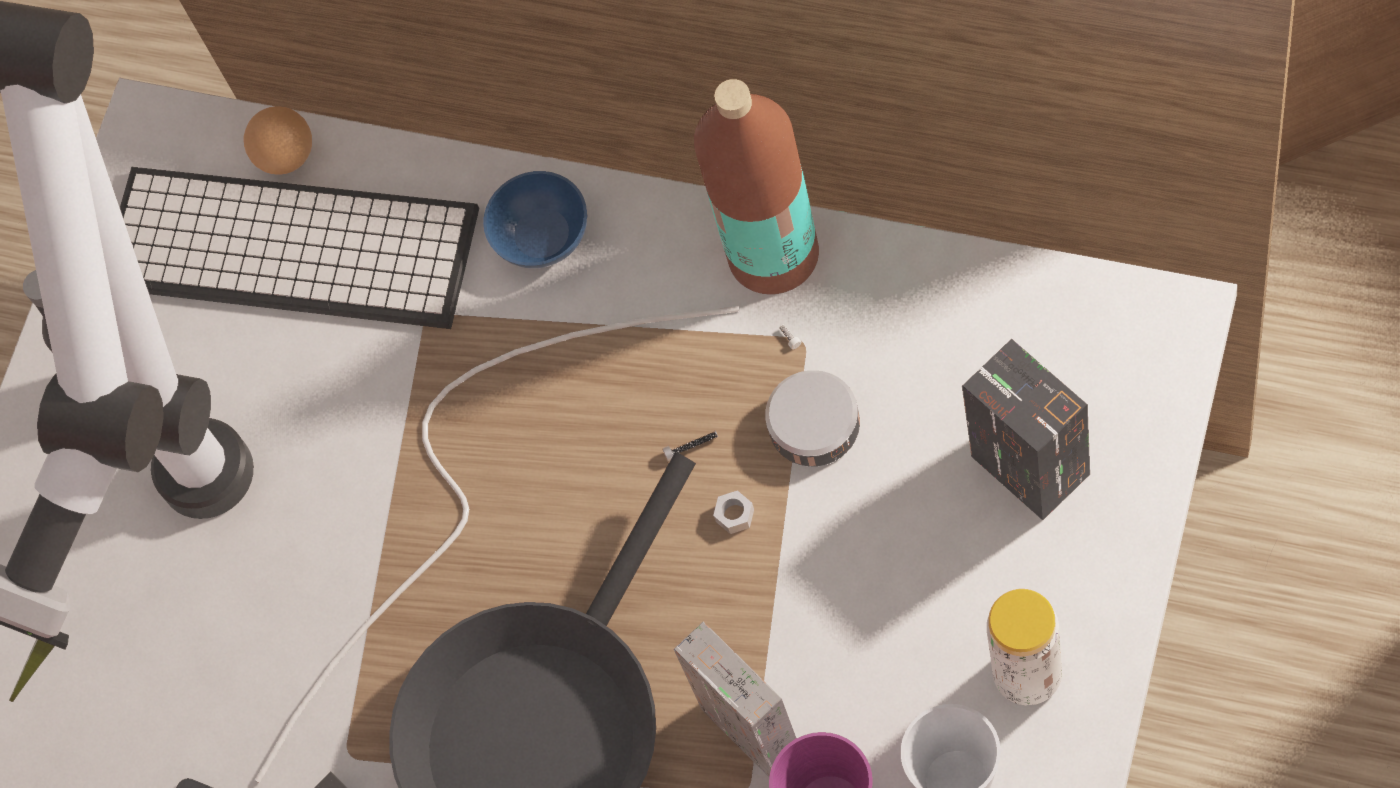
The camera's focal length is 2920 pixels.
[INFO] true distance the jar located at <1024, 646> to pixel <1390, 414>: 3.8 feet.
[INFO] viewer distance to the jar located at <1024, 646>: 8.0 feet.
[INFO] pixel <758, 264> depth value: 8.9 feet.
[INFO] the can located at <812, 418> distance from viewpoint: 8.7 feet.
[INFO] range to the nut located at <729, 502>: 8.8 feet.
